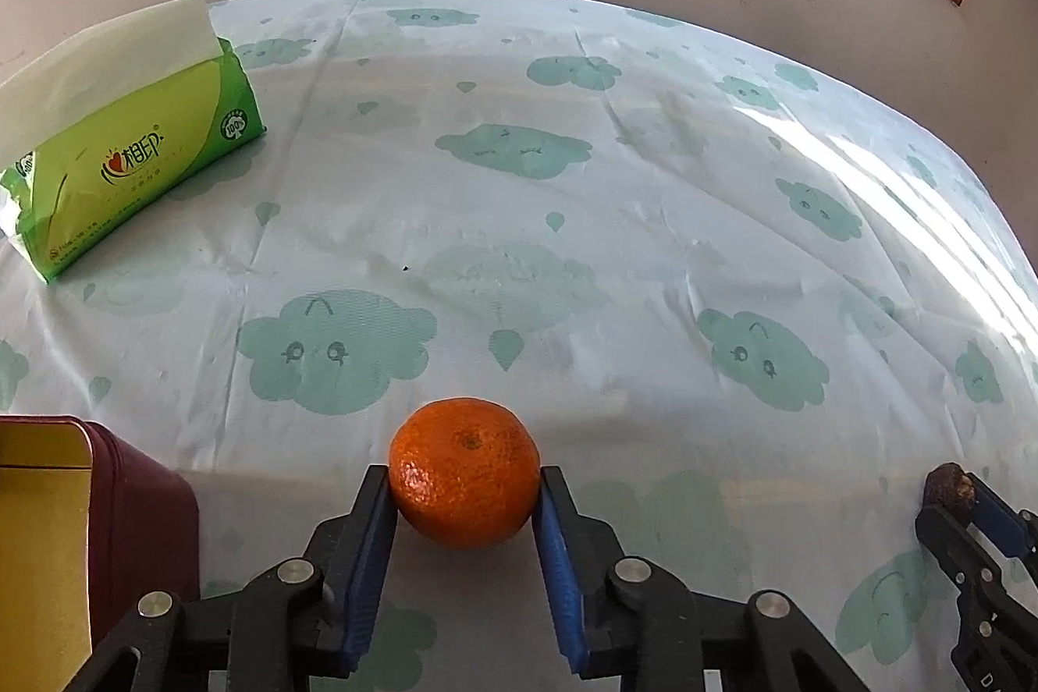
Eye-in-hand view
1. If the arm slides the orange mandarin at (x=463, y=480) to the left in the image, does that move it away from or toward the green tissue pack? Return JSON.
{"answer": "toward"}
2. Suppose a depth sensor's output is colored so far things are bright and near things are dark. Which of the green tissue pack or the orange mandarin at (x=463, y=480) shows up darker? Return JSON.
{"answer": "the orange mandarin"}
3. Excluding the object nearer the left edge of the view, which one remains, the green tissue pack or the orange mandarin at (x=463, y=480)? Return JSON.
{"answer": "the orange mandarin"}
